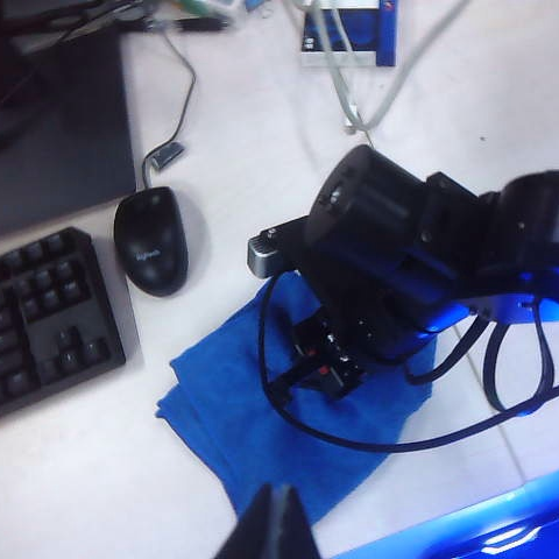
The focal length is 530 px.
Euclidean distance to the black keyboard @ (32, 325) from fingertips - 44.1 centimetres.
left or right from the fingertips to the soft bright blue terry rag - Left.
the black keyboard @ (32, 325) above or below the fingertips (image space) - Above.
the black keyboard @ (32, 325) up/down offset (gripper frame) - 17.7 centimetres down.
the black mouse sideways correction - 15.8 centimetres left.
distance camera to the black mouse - 47.8 centimetres.
